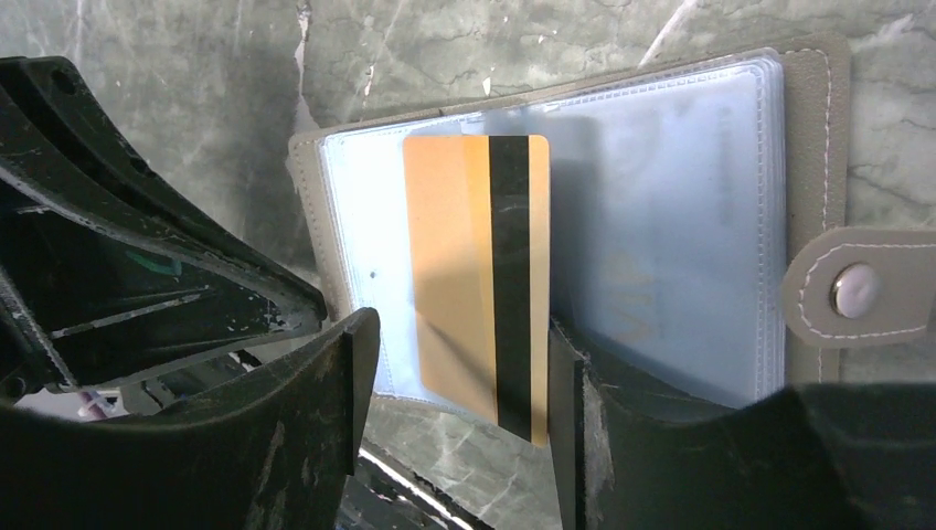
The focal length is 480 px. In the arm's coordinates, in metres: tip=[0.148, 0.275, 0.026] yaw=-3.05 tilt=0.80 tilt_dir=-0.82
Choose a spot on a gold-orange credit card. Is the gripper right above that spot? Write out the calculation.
Gold-orange credit card: at (476, 176)
Where the gripper would land: (458, 322)
Offset right in the image ~ 0.010 m
Offset up in the image ~ 0.045 m
Image right, in the arm's axes = (cos(yaw), sin(yaw)) = (cos(-3.05), sin(-3.05)) = (-0.996, -0.091)
Image up, in the arm's axes = (-sin(yaw), cos(yaw)) = (0.091, -0.996)
Move = offset right * image right + offset up * image up = 0.010 * (-0.996, -0.091) + 0.045 * (0.091, -0.996) = (-0.006, -0.046) m
Goal = tip + move = (0.148, 0.275) + (-0.006, -0.046) = (0.142, 0.229) m
Length of the move = sqrt((-0.006)**2 + (-0.046)**2) = 0.046 m
Lined up (within 0.02 m)? 0.046 >= 0.02, so no
